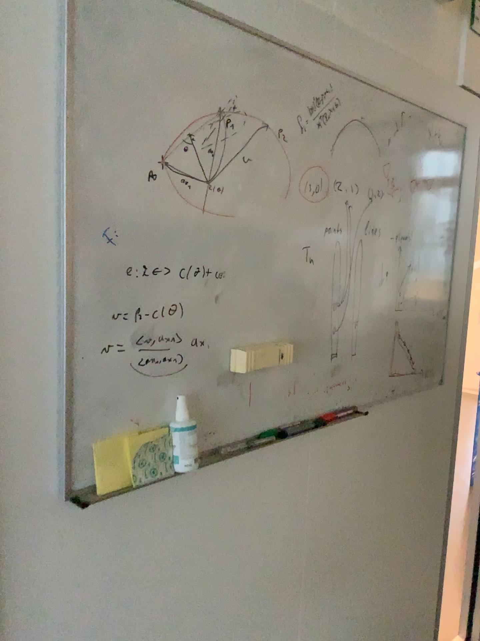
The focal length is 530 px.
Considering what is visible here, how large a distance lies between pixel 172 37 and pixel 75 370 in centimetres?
52

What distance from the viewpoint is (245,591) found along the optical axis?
1.10 meters

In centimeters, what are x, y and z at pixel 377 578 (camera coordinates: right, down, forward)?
(39, 74, 149)

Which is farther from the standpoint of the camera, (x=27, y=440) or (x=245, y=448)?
(x=245, y=448)

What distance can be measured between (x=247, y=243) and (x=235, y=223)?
47 millimetres

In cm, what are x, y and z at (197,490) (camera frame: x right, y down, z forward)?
(-8, 33, 99)

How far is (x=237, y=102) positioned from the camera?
92 cm

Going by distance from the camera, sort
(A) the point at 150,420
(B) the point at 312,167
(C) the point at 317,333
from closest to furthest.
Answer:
(A) the point at 150,420
(B) the point at 312,167
(C) the point at 317,333

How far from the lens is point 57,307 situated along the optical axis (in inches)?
29.3

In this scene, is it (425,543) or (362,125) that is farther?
(425,543)

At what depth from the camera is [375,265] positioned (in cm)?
128

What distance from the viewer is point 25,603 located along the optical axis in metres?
0.76

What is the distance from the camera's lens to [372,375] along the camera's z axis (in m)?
1.33

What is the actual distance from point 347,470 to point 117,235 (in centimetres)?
87

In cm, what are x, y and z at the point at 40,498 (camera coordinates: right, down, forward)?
(-29, 26, 76)

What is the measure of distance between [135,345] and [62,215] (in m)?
0.23

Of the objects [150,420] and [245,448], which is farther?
[245,448]

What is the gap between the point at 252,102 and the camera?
3.08 ft

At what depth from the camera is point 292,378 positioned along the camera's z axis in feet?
3.64

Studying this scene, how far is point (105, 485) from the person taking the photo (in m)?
0.80

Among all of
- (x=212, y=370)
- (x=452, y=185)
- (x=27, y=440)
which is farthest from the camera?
(x=452, y=185)

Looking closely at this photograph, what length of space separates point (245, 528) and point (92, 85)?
2.81 feet

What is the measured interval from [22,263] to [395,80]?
100cm
